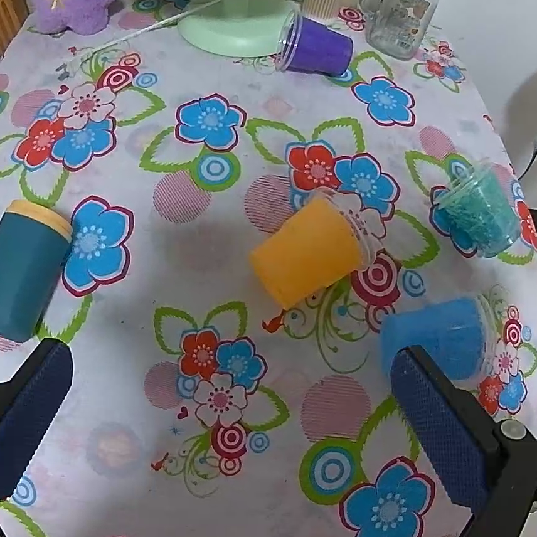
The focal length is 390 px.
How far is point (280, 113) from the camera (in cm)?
42.1
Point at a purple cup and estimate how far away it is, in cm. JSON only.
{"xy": [315, 45], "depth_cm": 40.6}
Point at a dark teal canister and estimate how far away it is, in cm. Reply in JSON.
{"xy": [15, 274], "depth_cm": 27.1}
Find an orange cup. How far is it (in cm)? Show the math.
Pixel: (303, 258)
Endpoints: (267, 293), (348, 221)
Apparent size = √((348 − 267)² + (293 − 221)²) = 108 px
Actual size ≈ 8.1 cm
Distance = focal length × actual size / apparent size = 390 × 8.1 / 108 = 29.2 cm
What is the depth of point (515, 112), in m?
0.730
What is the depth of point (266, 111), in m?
0.421
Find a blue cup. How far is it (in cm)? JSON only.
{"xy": [438, 337], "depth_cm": 24.8}
